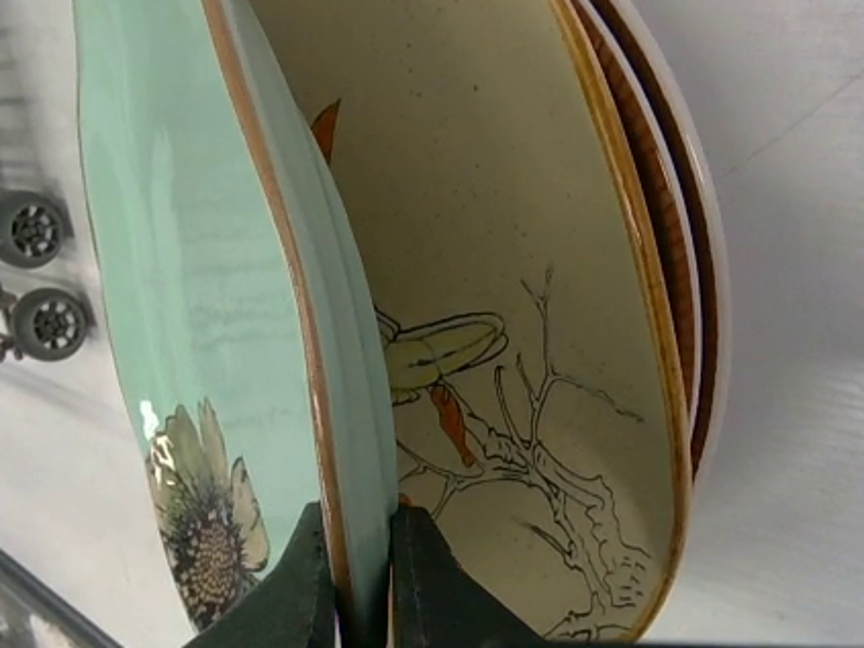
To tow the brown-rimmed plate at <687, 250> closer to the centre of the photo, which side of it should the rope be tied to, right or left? left
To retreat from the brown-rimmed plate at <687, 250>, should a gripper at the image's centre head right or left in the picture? left
